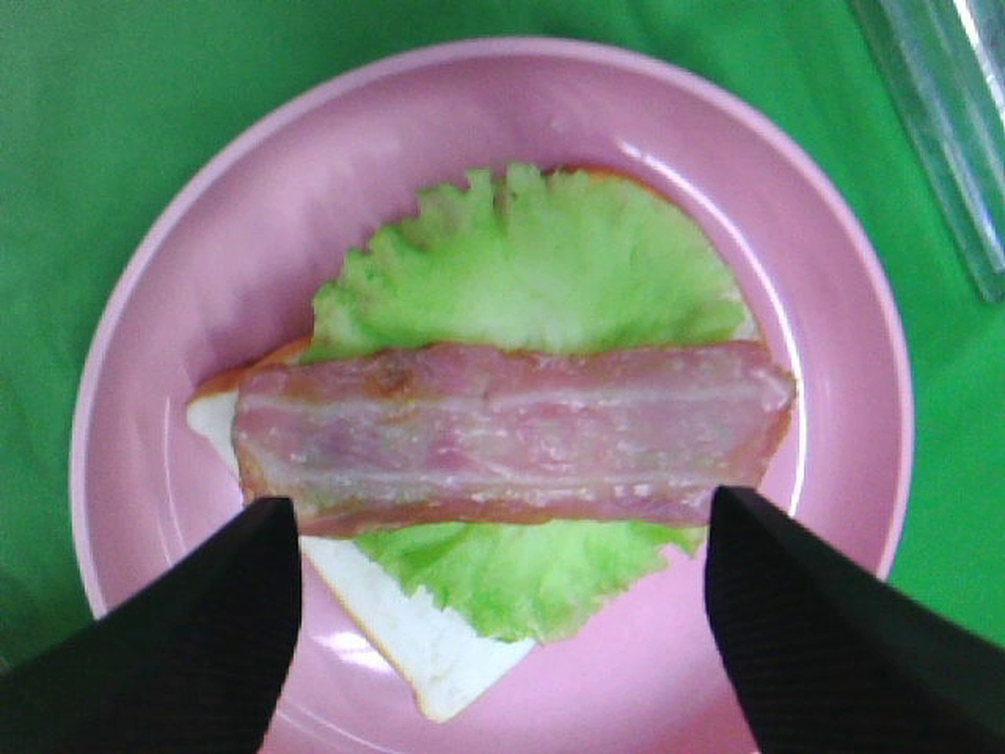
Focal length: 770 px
Give your best guess for how wide the sandwich is. Report lengths in centimetres. Leave out the unit.
12.8

What depth does the camera see the plate at? Report lengths in centimetres. Leave out the unit.
19.1

